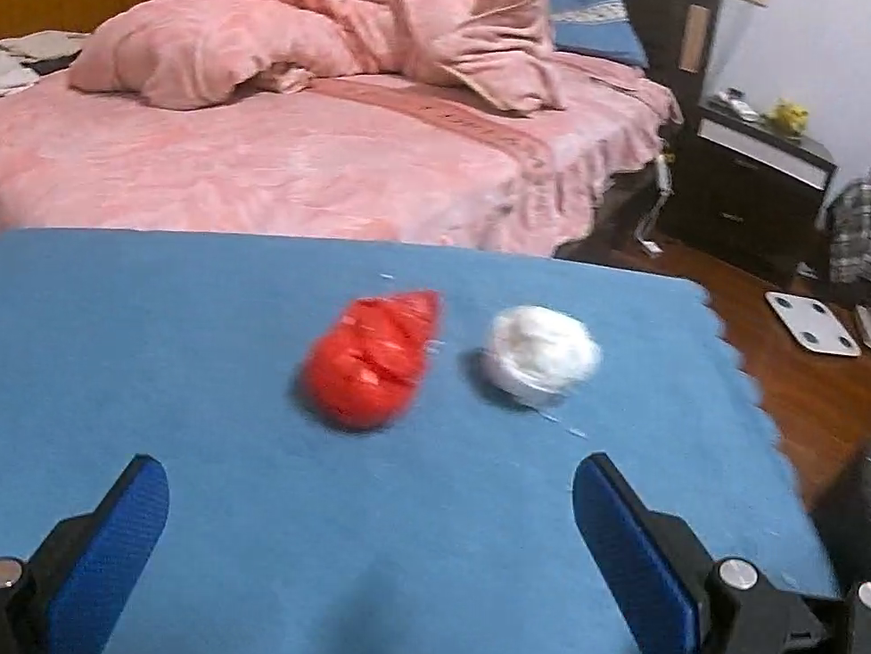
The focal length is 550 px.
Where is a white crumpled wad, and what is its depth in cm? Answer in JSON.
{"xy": [544, 353], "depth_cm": 25.3}
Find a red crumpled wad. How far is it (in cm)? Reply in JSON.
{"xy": [373, 362], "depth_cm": 23.7}
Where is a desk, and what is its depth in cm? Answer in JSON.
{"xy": [190, 376], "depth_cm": 27.4}
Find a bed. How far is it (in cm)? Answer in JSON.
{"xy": [279, 161], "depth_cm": 65.3}
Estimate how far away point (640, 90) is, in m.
1.459
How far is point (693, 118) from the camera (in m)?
1.491
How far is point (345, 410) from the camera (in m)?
0.240
